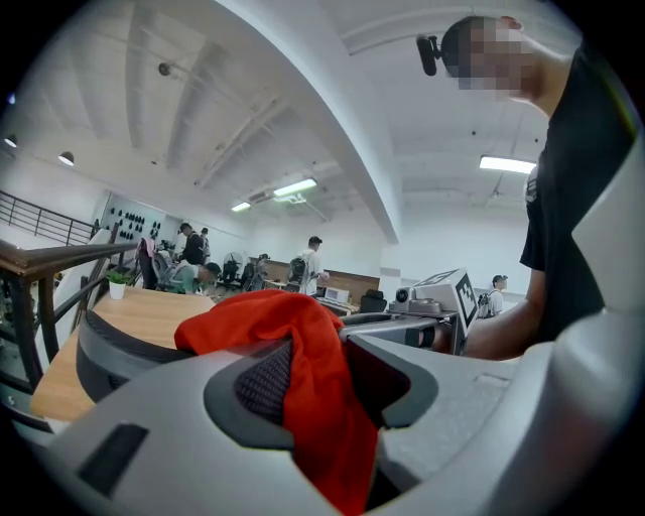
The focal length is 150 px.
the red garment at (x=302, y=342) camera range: 0.09 meters
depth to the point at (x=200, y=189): 4.33 meters
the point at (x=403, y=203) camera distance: 2.95 meters
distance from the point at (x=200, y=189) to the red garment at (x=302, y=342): 6.62 meters
